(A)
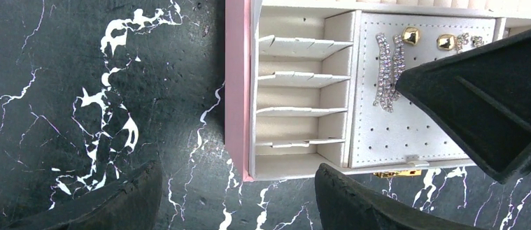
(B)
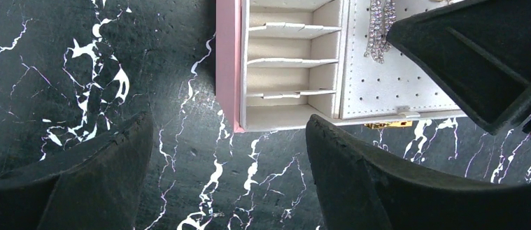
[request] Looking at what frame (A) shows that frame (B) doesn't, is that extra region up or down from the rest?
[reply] up
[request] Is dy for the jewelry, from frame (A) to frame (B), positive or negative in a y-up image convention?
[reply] positive
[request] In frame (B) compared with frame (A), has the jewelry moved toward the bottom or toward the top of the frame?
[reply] toward the top
